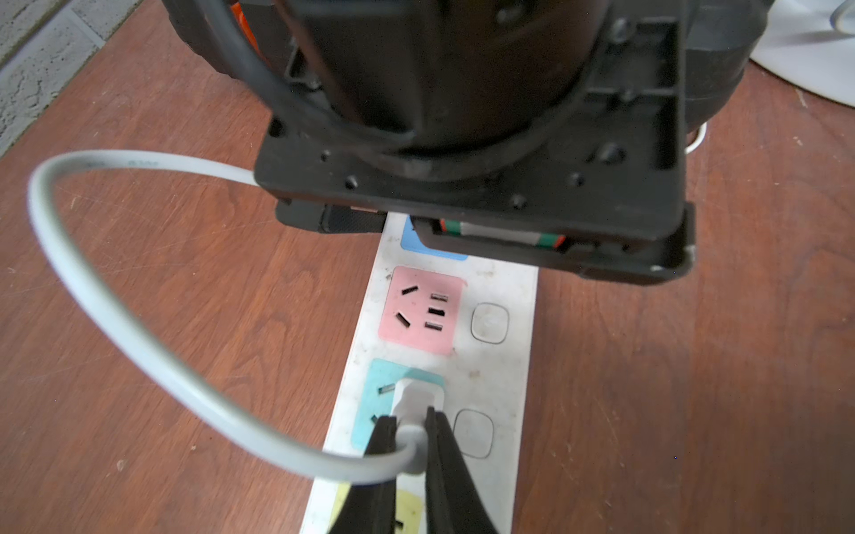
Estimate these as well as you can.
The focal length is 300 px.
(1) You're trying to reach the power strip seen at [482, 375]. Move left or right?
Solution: Right
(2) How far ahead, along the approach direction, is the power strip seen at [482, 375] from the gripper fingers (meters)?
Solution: Approximately 0.029 meters
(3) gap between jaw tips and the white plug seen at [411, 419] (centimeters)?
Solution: Approximately 1.2 centimeters
